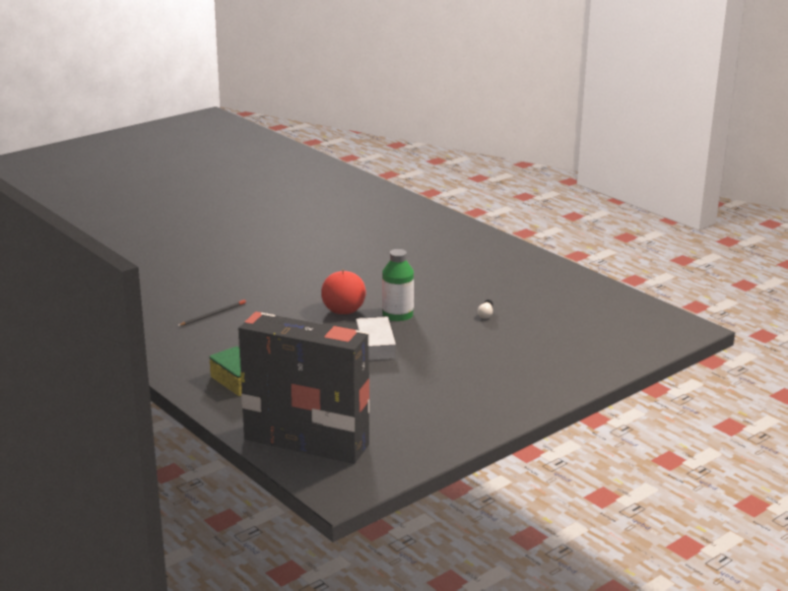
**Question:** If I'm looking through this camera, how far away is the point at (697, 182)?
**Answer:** 4.18 m.

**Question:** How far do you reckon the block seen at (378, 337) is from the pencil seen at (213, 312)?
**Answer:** 0.34 m.

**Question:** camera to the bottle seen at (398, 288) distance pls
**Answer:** 2.29 m.

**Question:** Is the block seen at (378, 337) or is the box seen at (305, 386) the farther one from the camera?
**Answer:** The block.

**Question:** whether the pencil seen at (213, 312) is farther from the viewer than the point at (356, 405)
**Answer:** Yes.

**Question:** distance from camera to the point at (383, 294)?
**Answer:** 2.31 m.

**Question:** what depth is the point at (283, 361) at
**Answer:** 1.87 m.

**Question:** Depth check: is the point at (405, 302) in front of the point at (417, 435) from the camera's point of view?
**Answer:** No.

